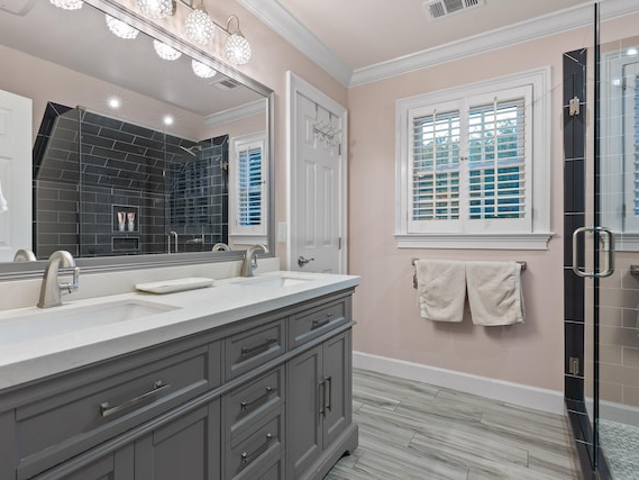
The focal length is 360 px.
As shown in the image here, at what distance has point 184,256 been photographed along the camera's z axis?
167 centimetres

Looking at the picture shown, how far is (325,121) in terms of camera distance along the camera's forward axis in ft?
9.02

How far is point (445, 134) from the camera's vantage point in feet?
8.72

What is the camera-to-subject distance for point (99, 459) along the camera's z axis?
757 mm

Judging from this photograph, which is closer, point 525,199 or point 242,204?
point 242,204

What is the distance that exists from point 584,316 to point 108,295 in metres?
2.48

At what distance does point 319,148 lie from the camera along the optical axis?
8.75 feet

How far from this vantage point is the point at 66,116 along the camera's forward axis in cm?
125

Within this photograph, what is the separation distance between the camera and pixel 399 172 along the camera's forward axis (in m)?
2.83

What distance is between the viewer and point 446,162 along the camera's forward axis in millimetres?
2651

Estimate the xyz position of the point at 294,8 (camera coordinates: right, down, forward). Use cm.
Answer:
(-15, -140, 217)

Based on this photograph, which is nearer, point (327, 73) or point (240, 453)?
point (240, 453)

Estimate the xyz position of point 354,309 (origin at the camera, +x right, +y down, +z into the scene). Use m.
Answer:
(0.29, 0.59, 3.07)

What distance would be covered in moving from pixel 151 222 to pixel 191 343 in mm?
760

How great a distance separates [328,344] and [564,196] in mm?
1777

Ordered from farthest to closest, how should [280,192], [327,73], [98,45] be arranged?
[327,73], [280,192], [98,45]

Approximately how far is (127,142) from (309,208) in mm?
1322

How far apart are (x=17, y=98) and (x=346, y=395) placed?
1.80 metres

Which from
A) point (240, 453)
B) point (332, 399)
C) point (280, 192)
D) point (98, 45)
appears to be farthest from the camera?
point (280, 192)

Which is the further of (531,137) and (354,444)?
(531,137)

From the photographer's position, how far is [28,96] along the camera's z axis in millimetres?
1147

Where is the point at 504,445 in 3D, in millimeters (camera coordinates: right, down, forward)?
(987, 1096, 1947)

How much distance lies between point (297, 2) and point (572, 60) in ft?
5.67
